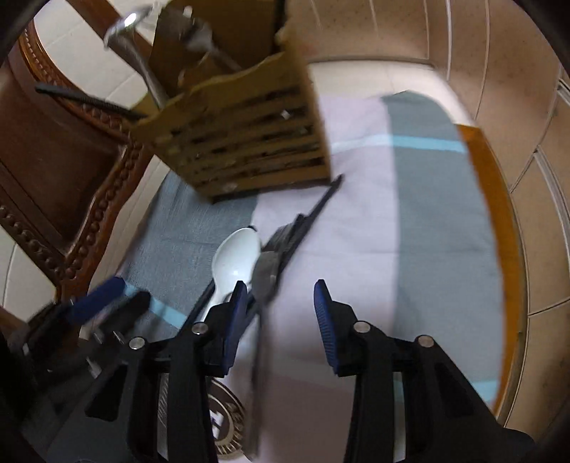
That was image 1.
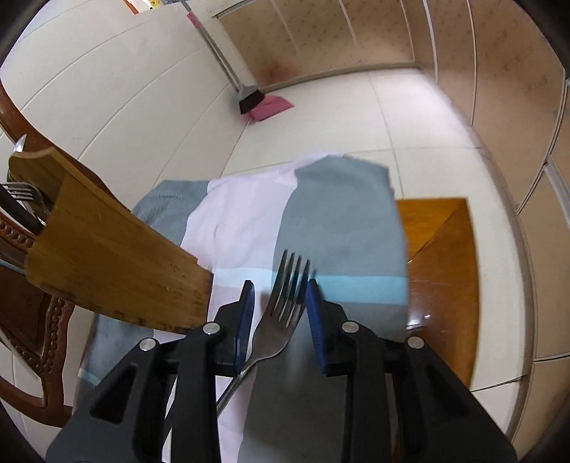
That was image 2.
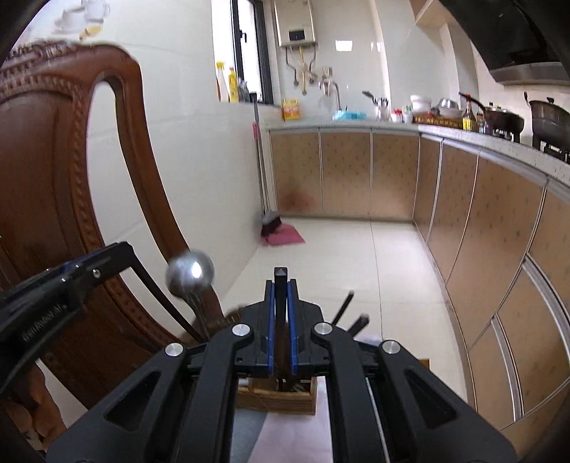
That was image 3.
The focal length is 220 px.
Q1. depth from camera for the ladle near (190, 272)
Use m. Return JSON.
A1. {"estimate_m": 0.244}

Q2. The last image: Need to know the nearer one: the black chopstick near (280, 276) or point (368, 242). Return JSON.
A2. {"estimate": "black chopstick near (280, 276)"}

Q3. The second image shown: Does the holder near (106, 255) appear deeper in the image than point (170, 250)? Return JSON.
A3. {"estimate": false}

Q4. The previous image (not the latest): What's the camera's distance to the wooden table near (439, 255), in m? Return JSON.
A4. {"estimate_m": 0.112}

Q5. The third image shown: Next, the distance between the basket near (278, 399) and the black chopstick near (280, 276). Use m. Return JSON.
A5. {"estimate_m": 0.198}

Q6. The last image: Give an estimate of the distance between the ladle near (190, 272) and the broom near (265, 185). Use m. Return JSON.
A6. {"estimate_m": 1.274}

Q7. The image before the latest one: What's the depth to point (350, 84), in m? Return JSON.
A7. {"estimate_m": 1.065}

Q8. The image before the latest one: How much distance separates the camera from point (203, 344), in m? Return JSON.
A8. {"estimate_m": 0.065}

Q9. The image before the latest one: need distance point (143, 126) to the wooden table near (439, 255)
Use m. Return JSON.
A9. {"estimate_m": 0.890}

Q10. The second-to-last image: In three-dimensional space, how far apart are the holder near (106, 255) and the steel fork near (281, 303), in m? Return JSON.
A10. {"estimate_m": 0.109}

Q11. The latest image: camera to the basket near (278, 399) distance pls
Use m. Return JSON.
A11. {"estimate_m": 0.207}

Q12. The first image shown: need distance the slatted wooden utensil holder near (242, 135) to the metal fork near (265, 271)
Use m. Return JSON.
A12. {"estimate_m": 0.100}

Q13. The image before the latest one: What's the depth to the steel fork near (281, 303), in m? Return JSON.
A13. {"estimate_m": 0.130}

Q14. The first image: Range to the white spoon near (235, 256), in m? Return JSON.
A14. {"estimate_m": 0.178}

